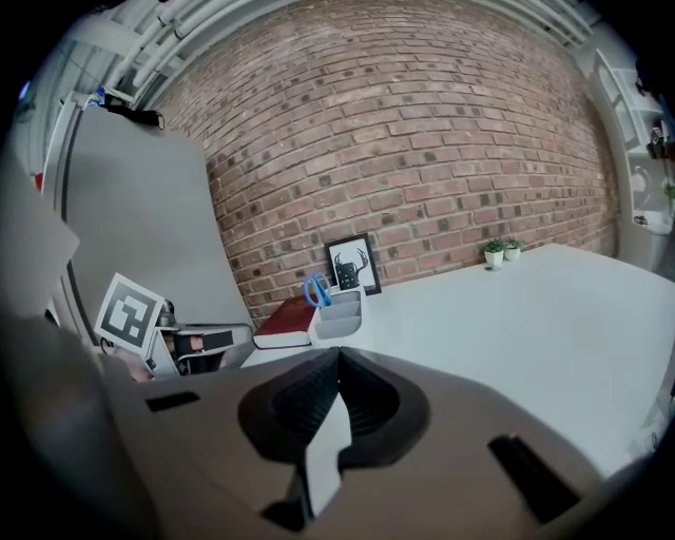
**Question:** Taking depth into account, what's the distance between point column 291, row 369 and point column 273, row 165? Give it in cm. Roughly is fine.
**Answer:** 65

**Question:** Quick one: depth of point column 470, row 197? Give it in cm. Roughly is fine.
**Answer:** 45

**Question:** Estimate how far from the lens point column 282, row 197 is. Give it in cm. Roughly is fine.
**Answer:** 53

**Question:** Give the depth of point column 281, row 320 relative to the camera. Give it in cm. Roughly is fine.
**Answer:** 41

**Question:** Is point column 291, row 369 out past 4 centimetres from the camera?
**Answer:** Yes.

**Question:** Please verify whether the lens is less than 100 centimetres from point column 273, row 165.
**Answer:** Yes.

